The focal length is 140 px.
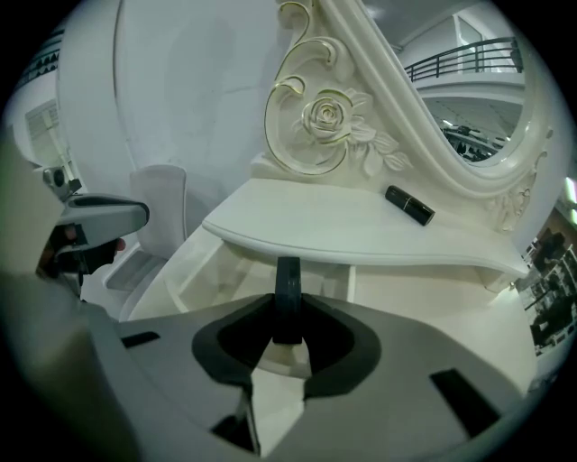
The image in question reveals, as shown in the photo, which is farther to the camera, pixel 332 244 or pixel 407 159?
pixel 407 159

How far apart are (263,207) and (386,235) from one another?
138mm

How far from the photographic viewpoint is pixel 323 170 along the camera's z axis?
17.9 cm

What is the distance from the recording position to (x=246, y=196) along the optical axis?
0.177 metres

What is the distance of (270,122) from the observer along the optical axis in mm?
154

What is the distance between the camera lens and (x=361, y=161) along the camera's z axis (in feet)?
0.541

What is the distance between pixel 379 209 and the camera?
0.155 m

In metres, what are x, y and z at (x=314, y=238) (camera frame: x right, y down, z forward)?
(0.024, 0.009, 0.121)

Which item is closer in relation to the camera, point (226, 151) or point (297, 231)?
point (297, 231)

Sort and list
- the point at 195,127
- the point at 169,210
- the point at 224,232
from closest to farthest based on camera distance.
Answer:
the point at 224,232 < the point at 195,127 < the point at 169,210

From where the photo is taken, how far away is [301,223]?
137 millimetres

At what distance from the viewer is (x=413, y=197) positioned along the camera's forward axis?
5.64 inches

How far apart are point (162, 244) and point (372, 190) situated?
620 millimetres

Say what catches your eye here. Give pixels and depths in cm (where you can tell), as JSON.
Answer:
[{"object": "open drawer", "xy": [212, 271]}, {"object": "black lipstick", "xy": [410, 204], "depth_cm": 14.2}, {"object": "ornate mirror", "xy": [433, 99]}]

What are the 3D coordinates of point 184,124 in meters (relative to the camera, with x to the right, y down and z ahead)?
(-0.263, -0.265, 0.245)

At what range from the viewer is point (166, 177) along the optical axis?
0.930ft

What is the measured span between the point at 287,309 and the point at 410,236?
5.78 inches

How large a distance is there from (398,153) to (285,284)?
0.215 m
